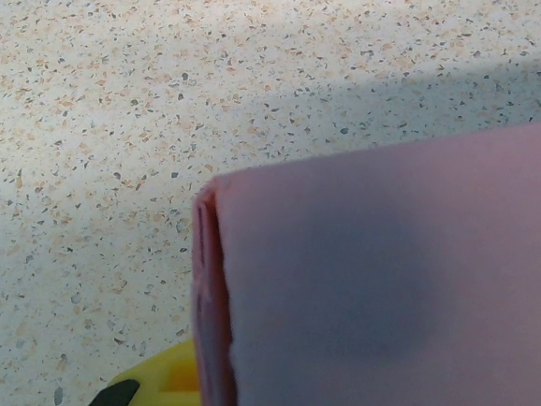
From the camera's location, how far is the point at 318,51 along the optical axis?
17.3 centimetres

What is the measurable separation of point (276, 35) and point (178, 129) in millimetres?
68

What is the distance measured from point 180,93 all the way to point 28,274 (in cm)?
10.1

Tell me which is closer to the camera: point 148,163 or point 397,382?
point 397,382

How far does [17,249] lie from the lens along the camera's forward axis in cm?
14.6

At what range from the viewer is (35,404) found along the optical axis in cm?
12.3

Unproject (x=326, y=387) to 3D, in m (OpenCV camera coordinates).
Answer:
(0.005, 0.018, 0.035)

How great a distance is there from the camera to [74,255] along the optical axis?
143mm

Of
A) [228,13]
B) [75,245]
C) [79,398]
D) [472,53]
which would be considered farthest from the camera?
[228,13]

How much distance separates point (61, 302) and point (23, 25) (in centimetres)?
15.7

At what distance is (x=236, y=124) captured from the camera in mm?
161

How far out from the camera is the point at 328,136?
0.510 ft

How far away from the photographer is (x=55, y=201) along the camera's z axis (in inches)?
6.02

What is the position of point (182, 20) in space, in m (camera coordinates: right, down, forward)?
(-0.046, -0.095, 0.187)

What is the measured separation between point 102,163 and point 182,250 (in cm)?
5.6

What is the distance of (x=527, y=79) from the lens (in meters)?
0.159

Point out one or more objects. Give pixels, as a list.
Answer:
- doubled pink wall (212, 312)
- panel (382, 294)
